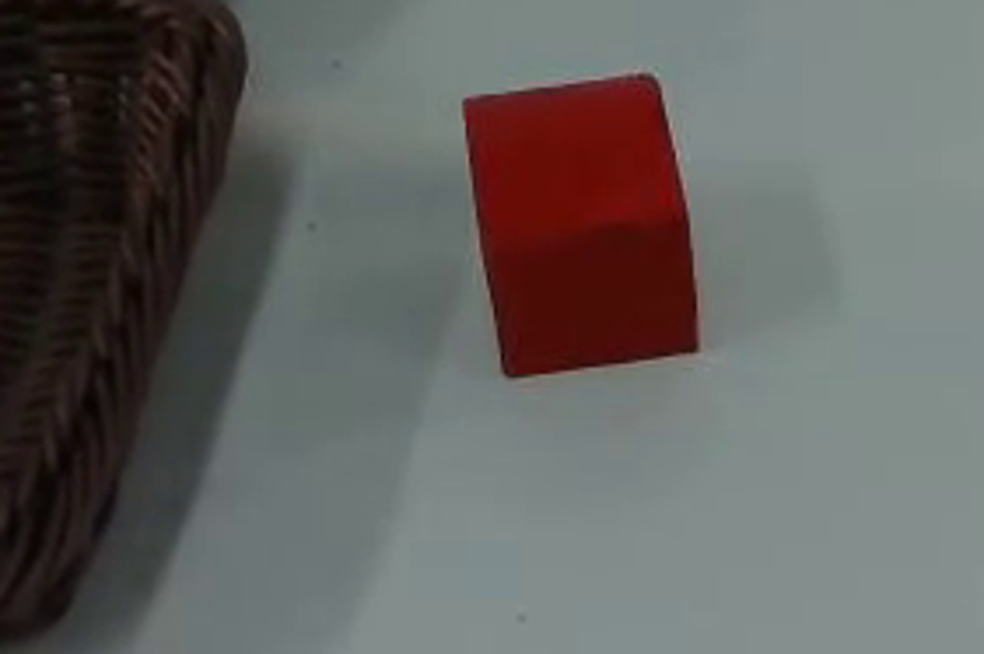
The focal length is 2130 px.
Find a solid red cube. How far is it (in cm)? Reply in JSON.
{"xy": [576, 183], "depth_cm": 48.5}
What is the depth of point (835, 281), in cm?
53.1
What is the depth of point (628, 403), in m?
0.509
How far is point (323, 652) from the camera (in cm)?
46.8
